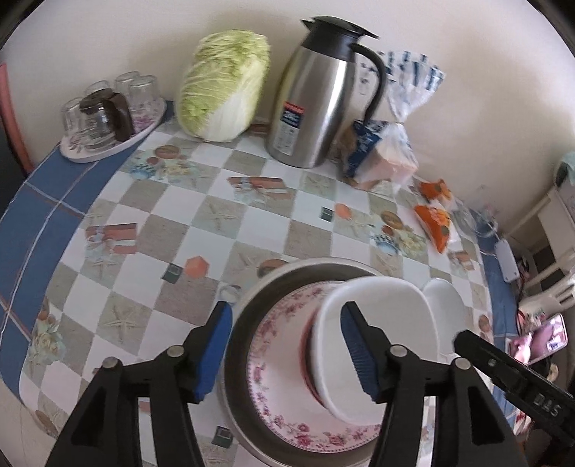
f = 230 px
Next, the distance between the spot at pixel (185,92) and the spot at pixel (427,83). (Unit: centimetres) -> 37.4 centimetres.
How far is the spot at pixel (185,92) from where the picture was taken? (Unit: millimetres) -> 295 millimetres.
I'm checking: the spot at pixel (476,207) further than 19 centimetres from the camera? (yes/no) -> Yes.
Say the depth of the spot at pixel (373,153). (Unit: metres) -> 0.348 metres.
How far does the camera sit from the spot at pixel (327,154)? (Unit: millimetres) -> 434 millimetres.
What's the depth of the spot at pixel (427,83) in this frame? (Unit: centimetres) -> 25.1 centimetres.
